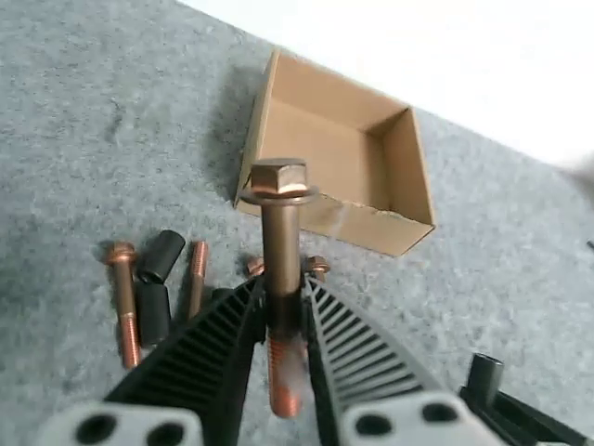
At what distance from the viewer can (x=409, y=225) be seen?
0.320 meters

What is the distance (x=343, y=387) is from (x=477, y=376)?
0.198m

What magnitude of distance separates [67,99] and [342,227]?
0.756 ft

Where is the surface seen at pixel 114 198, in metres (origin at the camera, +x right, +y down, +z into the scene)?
(-0.126, -0.017, 0.287)

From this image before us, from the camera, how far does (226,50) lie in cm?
43.1

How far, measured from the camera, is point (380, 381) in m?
0.084

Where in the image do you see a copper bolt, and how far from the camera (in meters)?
(280, 224), 0.111 meters

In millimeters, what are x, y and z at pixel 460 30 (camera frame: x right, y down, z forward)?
(173, -204, 447)

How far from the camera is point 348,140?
425 mm

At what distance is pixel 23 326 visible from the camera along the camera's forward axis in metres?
0.224

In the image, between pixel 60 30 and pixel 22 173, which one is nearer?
pixel 22 173

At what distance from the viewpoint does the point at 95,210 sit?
0.910 feet

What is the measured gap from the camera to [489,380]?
9.61 inches

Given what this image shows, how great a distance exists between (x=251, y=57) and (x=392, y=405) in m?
0.425

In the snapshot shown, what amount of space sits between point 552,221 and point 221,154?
15.69 inches

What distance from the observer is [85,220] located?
27.1 centimetres

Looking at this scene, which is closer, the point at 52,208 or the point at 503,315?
the point at 52,208

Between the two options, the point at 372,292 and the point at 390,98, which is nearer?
the point at 372,292
